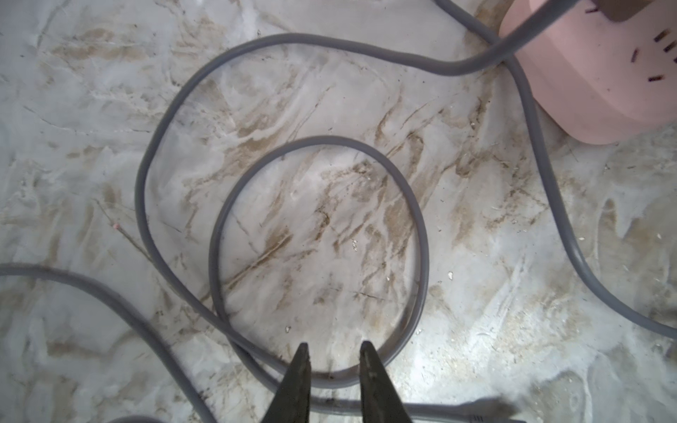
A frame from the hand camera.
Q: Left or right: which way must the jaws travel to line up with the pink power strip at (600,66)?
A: That's right.
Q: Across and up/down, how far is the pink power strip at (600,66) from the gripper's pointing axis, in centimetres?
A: It's 13 cm to the right and 10 cm up in the gripper's frame.
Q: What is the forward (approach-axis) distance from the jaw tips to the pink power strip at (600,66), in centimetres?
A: 7 cm from the fingertips.
